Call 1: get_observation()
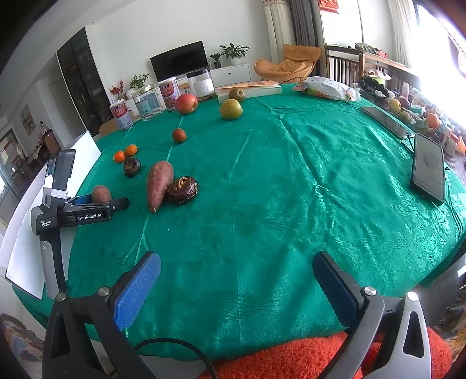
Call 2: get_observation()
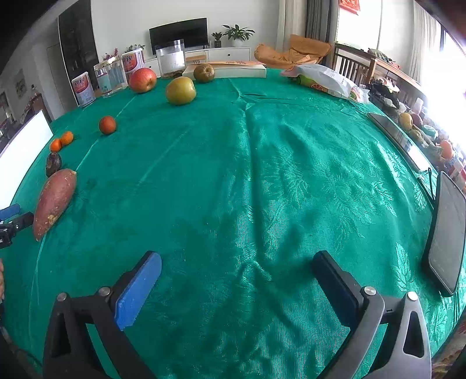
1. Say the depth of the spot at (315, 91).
32.1cm
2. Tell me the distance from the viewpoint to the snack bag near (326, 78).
29.3cm
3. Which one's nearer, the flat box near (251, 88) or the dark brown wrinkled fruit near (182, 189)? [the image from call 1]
the dark brown wrinkled fruit
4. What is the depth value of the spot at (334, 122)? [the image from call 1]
32.7cm
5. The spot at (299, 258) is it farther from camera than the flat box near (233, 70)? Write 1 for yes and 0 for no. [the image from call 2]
0
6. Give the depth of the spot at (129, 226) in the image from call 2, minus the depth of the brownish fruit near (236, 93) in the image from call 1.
-32.7cm
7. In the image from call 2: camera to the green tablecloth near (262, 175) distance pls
15.9cm
